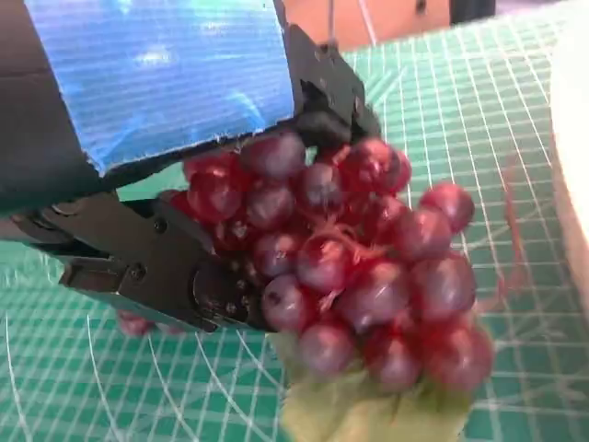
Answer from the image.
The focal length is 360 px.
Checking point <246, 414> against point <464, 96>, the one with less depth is point <246, 414>.
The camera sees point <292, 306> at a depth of 3.8 inches.
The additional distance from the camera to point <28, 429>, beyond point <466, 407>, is 1.8 inches.
